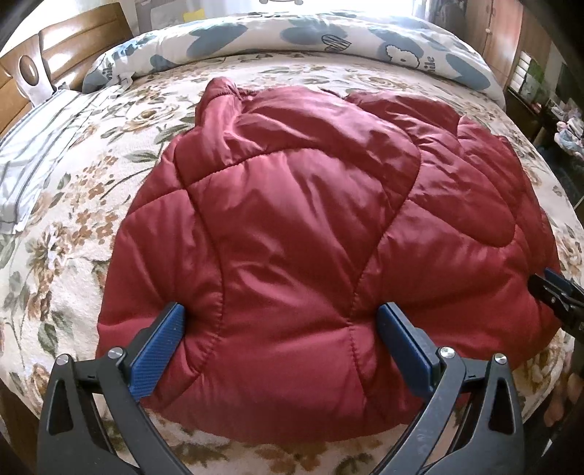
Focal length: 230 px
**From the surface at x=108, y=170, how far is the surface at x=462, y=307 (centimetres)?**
47.5

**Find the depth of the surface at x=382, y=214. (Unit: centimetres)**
10.8

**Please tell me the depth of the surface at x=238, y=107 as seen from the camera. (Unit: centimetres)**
18.6

